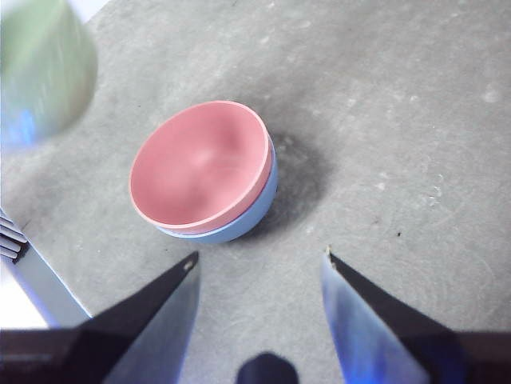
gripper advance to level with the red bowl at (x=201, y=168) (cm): 28.8
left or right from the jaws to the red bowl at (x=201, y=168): left
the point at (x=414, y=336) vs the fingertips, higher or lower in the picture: lower
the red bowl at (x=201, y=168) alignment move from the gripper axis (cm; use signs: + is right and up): [-7.0, -5.6]
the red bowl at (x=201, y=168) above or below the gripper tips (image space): above
